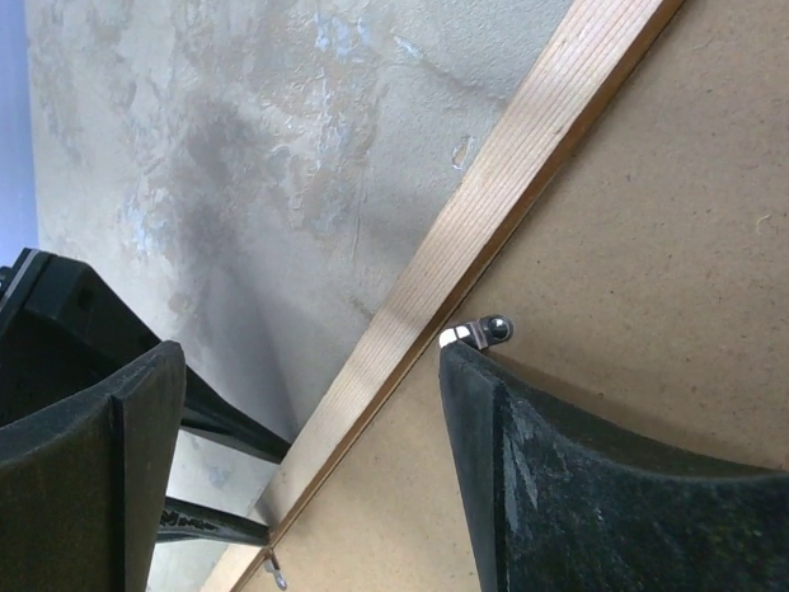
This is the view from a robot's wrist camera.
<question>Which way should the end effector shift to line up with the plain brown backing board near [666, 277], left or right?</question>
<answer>Right</answer>
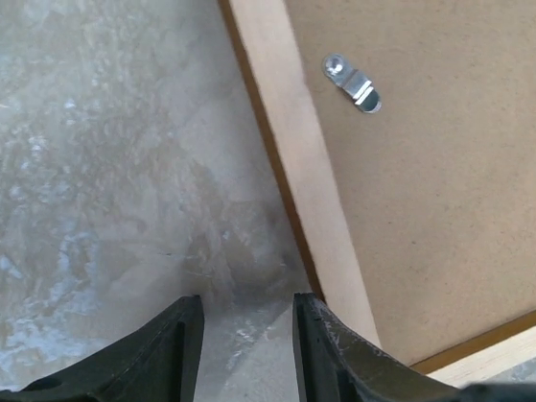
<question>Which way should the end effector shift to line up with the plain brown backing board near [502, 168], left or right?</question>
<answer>Right</answer>
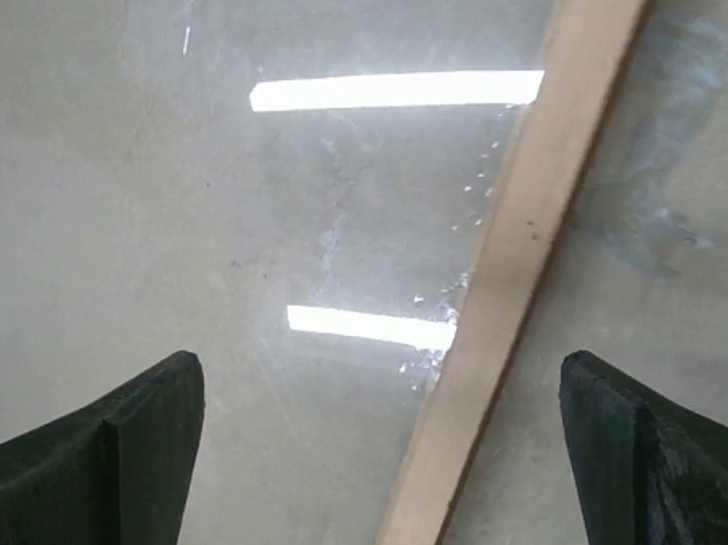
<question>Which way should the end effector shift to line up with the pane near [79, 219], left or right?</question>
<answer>Left</answer>
